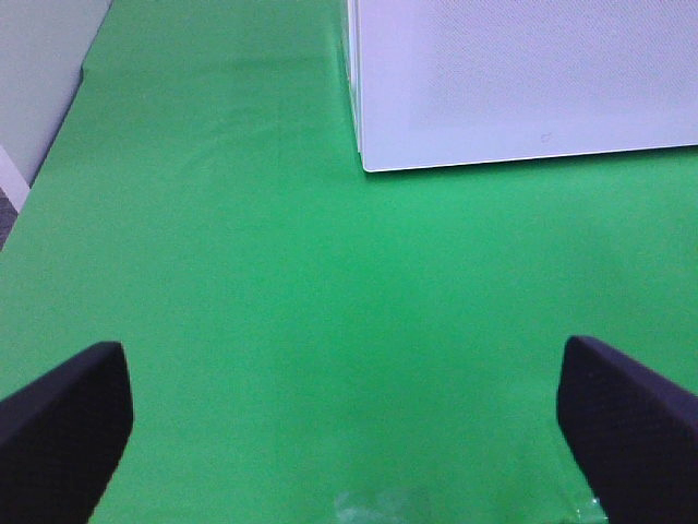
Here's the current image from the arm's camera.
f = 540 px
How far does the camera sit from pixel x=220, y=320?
about 17.5 inches
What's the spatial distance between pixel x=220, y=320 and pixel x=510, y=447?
about 9.4 inches
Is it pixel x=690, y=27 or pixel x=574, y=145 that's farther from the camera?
pixel x=574, y=145
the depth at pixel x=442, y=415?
about 14.9 inches
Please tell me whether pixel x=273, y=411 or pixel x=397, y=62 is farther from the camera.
pixel x=397, y=62
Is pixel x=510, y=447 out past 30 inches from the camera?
no
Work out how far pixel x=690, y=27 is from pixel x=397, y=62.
about 9.7 inches
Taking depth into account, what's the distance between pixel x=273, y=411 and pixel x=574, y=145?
about 15.1 inches
